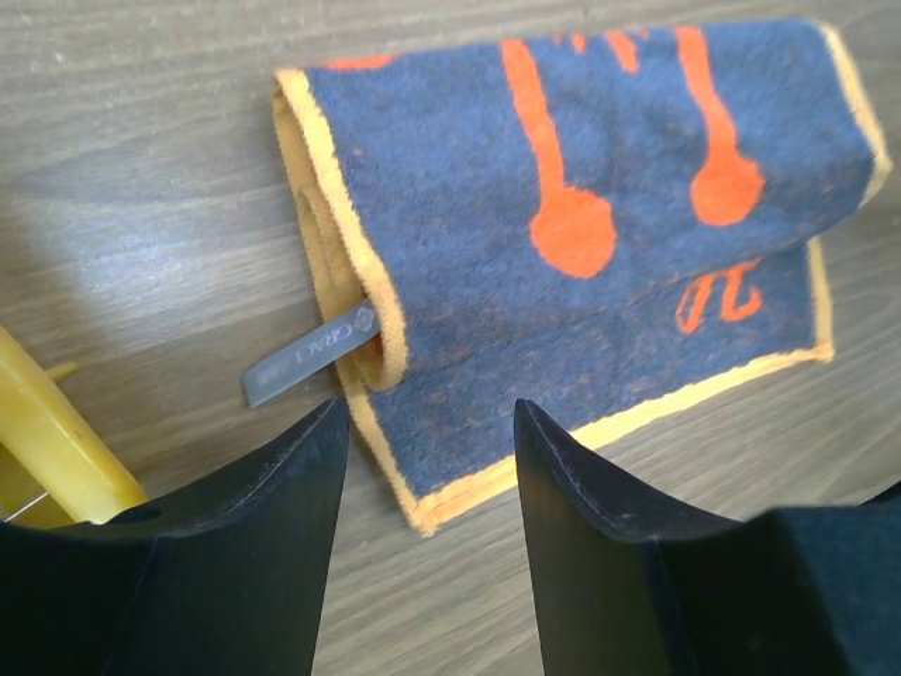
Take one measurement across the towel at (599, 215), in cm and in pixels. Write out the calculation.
Real size ~ 16.5 cm
Opposite edges: (555, 37), (651, 420)
Size in the image = sqrt((651 - 555)**2 + (420 - 37)**2) = 395 px
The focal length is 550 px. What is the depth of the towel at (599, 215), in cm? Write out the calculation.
Depth = focal length * real size / size in the image = 550 * 16.5 / 395 = 23.0 cm
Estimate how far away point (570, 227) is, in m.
0.21
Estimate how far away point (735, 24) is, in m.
0.24
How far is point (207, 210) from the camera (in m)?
0.18
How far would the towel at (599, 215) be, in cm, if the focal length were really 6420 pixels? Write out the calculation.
Depth = focal length * real size / size in the image = 6420 * 16.5 / 395 = 268.2 cm
